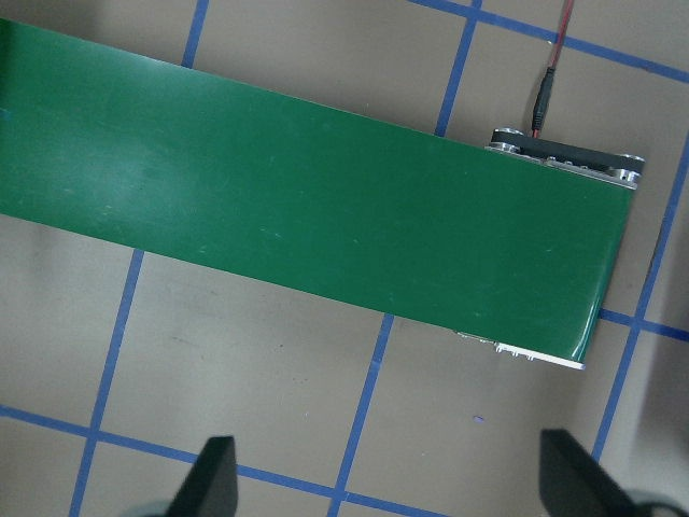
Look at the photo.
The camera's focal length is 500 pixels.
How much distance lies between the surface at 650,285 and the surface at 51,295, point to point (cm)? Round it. 58 centimeters
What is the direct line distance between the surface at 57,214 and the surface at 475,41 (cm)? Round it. 39 centimeters
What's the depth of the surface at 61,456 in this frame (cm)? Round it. 48 centimeters
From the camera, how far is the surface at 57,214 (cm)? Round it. 39 centimeters
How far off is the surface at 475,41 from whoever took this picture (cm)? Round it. 46 centimeters
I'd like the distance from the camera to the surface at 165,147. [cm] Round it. 40 centimeters
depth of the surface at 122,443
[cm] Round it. 48 centimeters
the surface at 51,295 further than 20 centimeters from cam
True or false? true
